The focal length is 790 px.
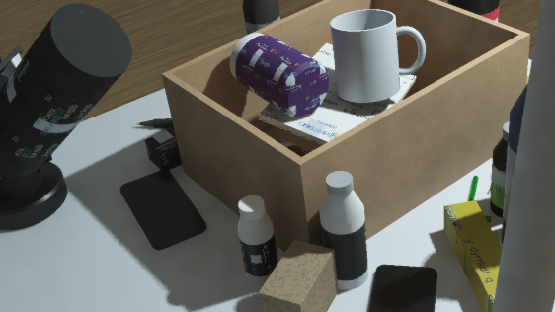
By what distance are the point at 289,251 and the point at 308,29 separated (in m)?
0.42

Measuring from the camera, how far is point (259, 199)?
0.93 metres

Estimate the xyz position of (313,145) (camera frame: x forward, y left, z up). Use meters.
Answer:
(1.195, -0.054, 0.016)

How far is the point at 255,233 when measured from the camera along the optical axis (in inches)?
36.46

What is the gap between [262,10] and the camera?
1280 millimetres

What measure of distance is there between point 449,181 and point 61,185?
54.9 cm

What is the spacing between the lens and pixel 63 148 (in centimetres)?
127.2

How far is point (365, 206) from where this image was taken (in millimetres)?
987

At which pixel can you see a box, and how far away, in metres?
(298,293), 0.858 metres

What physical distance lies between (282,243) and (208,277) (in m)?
0.10

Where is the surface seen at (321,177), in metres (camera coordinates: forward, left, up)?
(0.910, -0.050, -0.024)

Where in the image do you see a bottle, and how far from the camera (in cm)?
(345, 230), 89.6 cm

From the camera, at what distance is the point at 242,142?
3.192ft

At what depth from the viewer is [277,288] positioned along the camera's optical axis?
868 mm

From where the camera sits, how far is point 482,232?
37.29 inches

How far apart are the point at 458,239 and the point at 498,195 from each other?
97mm

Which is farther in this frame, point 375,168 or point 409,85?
point 409,85

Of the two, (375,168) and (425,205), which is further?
(425,205)

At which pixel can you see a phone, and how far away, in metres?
(163, 209), 1.103 metres
